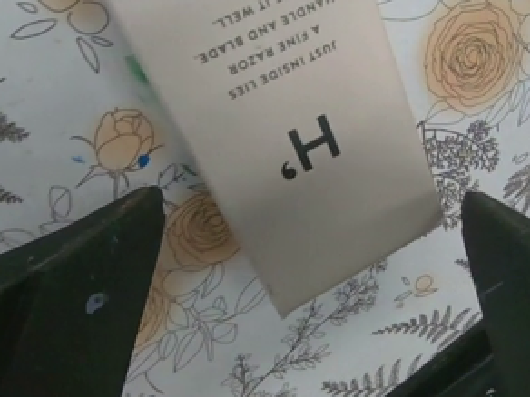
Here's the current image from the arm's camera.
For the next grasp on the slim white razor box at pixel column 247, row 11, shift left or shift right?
left
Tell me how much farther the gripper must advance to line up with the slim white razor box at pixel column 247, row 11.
1.5 centimetres
